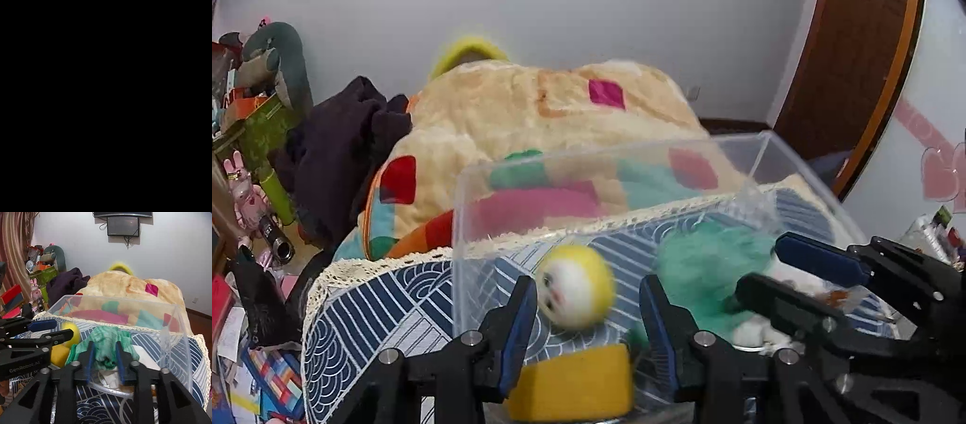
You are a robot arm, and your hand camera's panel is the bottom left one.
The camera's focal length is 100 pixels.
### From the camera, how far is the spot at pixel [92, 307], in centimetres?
22.5 cm.

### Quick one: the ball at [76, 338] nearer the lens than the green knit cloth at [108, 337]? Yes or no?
No.

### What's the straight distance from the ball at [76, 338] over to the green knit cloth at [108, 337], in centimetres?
6.8 cm.

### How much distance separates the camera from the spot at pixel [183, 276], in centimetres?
101.1 cm.

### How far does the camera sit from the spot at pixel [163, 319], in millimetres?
182 mm.

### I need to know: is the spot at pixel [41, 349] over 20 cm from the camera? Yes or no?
No.

